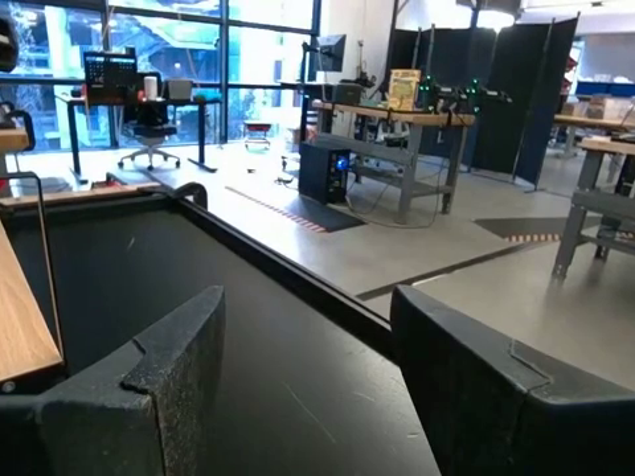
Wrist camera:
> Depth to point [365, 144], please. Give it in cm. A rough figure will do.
381 cm.
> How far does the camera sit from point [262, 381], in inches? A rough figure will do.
14 in.
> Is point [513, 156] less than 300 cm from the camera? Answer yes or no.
No.
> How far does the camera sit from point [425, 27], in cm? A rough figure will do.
448 cm.
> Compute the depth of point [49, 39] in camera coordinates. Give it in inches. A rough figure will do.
156 in.
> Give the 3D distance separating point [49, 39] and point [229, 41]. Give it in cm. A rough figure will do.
186 cm.
